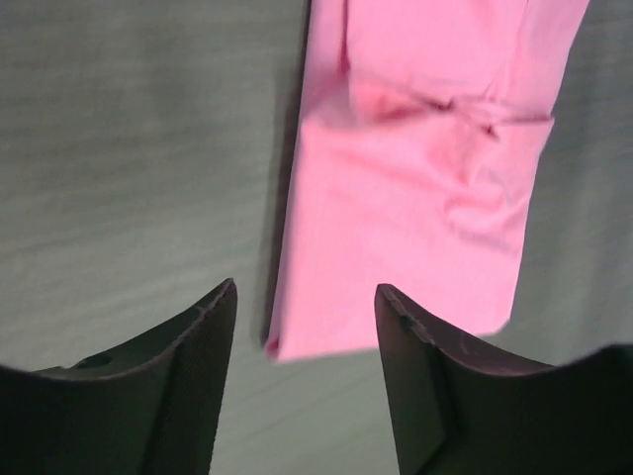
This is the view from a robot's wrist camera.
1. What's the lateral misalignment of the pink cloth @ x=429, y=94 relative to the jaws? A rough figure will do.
80 mm right
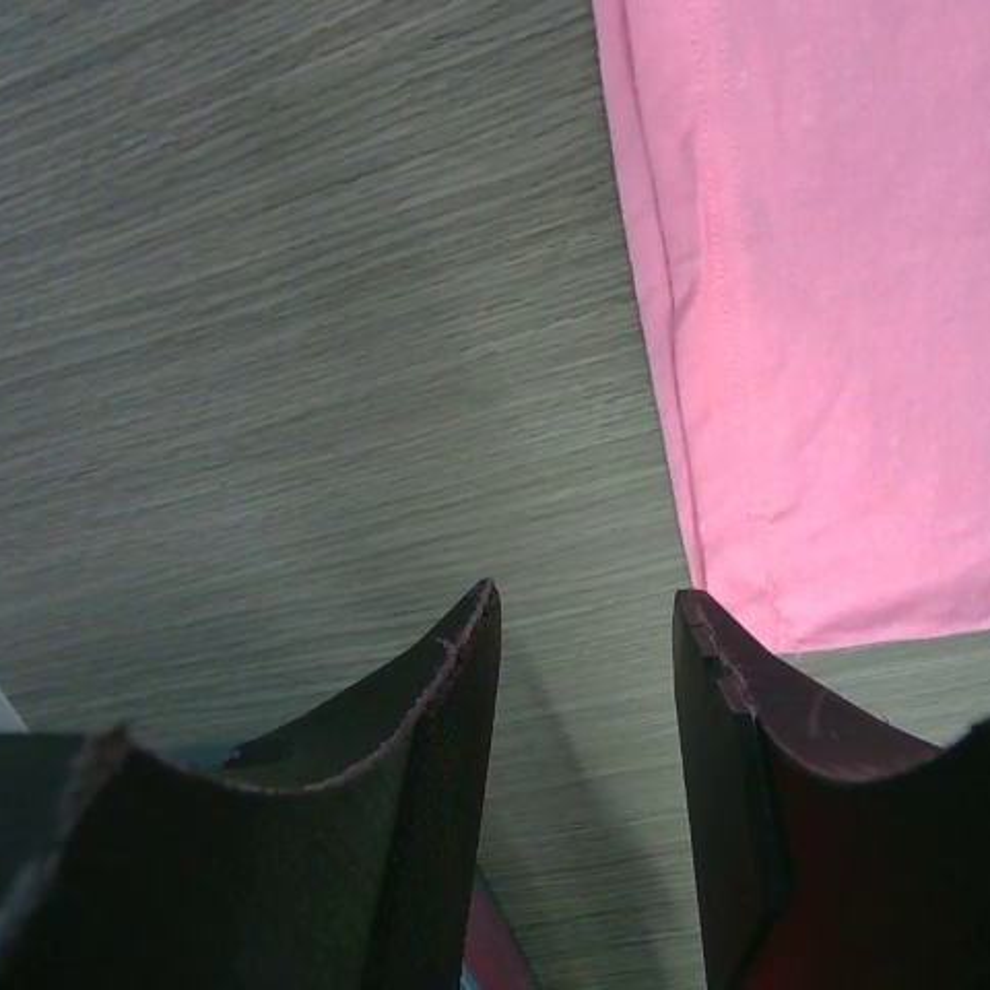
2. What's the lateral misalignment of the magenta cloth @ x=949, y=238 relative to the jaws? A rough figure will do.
92 mm right
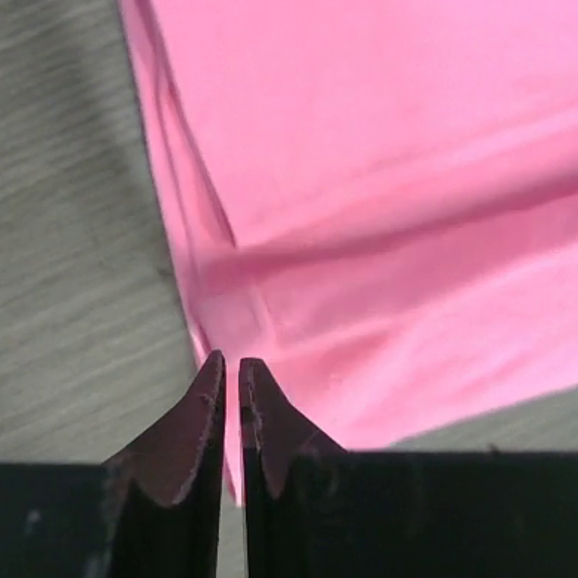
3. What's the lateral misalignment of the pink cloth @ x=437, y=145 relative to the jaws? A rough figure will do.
68 mm right
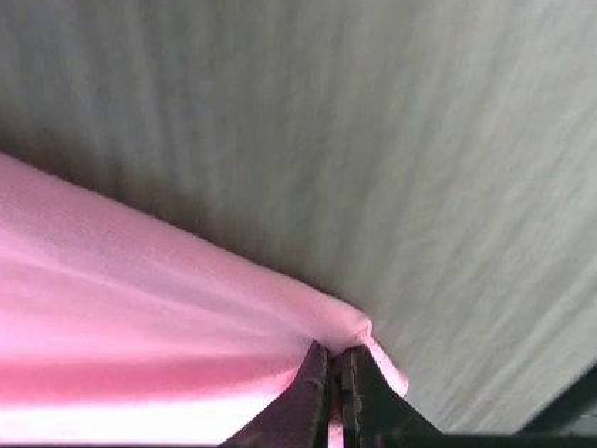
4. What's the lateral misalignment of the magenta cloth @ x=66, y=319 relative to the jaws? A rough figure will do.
60 mm left
